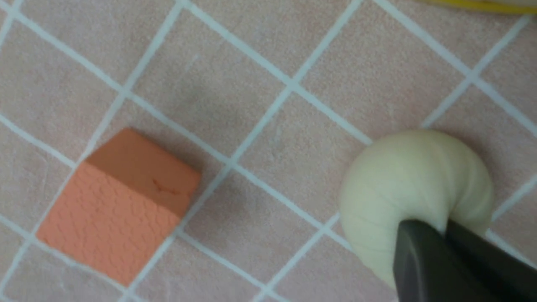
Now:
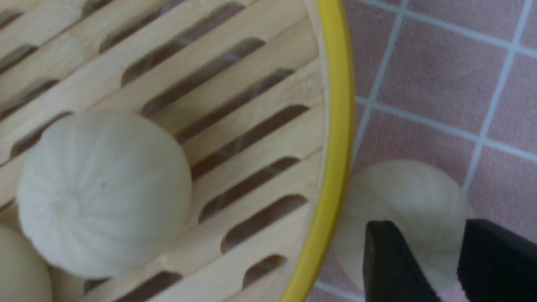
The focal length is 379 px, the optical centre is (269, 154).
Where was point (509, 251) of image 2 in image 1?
on the gripper
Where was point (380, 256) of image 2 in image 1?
on the gripper
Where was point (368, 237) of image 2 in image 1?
on the gripper
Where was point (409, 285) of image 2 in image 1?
on the gripper
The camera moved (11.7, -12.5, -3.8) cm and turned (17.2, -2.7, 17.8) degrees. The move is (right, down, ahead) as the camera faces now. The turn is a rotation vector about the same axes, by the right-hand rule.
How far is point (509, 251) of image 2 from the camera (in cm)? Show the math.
Match in image 1: it moves with the camera, so can't triangulate
Depth ~ 9.5 cm
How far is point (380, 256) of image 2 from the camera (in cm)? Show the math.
Match in image 1: it moves with the camera, so can't triangulate
Depth ~ 9.2 cm
